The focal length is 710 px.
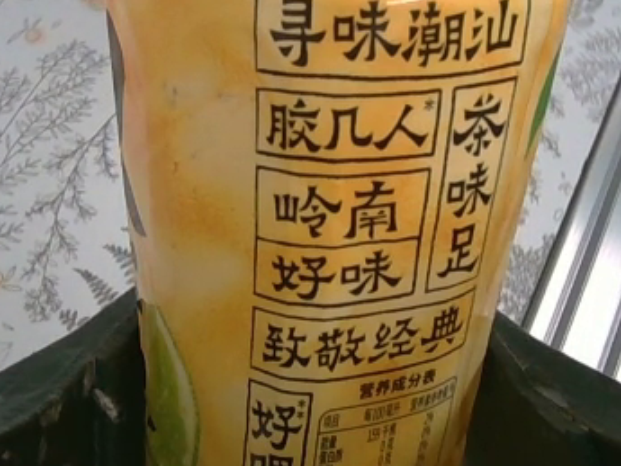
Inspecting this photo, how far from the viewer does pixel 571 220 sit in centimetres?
38.5

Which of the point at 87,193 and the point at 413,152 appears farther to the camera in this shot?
the point at 87,193

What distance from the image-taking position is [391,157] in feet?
0.24

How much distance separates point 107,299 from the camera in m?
0.35

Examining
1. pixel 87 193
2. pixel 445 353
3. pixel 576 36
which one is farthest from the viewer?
pixel 576 36

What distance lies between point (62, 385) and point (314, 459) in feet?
0.11

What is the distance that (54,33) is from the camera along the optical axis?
391 mm

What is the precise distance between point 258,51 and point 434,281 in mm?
34

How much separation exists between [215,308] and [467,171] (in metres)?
0.03

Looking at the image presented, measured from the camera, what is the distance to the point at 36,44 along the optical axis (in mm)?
388

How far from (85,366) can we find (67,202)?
0.29 meters

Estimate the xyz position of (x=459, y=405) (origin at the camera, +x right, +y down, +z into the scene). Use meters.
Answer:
(0.021, 0.024, 0.099)

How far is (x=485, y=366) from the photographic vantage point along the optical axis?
4.19 inches

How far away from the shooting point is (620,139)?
0.41 m

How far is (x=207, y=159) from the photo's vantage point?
7.5 centimetres

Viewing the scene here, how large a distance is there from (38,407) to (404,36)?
55mm

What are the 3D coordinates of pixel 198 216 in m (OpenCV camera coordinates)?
(-0.012, -0.002, 0.079)

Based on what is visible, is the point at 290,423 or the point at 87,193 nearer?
the point at 290,423

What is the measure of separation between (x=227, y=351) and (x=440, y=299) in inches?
1.03

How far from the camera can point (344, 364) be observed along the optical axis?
84 mm

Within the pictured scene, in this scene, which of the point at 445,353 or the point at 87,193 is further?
the point at 87,193

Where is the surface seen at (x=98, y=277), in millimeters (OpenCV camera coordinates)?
(-106, 22, 350)

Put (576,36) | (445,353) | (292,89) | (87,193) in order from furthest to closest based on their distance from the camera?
(576,36), (87,193), (445,353), (292,89)
